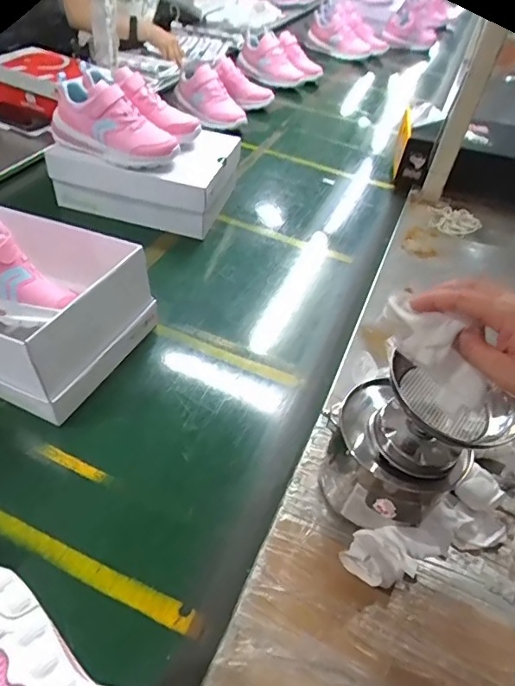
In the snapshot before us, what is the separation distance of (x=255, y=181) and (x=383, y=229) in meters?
0.346

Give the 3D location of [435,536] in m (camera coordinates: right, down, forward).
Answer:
(0.200, 0.217, 0.551)

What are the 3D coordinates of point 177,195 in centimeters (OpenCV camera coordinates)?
(-15.0, -27.6, 92.2)

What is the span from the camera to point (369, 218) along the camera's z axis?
1.196 m

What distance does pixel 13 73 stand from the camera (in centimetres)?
120.3

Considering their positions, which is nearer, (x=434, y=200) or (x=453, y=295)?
(x=453, y=295)

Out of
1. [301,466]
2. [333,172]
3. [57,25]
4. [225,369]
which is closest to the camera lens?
[301,466]

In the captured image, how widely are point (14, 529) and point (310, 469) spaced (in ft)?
1.120

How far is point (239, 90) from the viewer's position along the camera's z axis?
4.807ft

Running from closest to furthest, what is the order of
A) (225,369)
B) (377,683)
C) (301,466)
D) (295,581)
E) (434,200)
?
(377,683), (295,581), (301,466), (225,369), (434,200)

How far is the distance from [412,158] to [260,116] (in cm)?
73.6

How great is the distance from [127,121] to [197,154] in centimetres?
15.9

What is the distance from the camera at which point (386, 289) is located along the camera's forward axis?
1.152m

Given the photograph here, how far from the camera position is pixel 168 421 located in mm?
670

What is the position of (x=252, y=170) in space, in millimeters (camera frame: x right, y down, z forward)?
(-13, -460, 1315)

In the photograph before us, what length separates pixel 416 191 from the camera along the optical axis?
124.6cm

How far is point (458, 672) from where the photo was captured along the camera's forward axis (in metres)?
0.469

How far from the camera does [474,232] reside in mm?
1154

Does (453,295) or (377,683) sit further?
(377,683)

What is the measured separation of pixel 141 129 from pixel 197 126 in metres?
0.143

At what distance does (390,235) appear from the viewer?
111.8 cm

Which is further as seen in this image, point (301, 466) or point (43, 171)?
point (43, 171)

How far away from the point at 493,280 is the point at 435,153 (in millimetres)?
355
